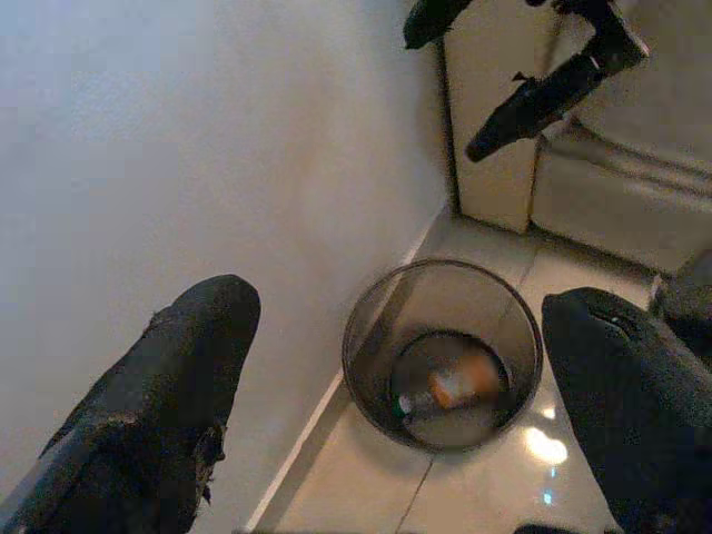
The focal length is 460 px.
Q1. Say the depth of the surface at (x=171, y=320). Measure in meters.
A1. 0.077 meters.

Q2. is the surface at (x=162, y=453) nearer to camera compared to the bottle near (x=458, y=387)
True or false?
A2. True.

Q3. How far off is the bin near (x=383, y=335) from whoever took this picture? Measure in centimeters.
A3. 79.1 centimeters.

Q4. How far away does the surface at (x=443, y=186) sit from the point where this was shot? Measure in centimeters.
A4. 79.5 centimeters.

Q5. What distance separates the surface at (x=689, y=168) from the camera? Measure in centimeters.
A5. 54.7 centimeters.

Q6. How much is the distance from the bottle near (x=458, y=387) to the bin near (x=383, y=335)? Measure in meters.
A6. 0.153 meters.

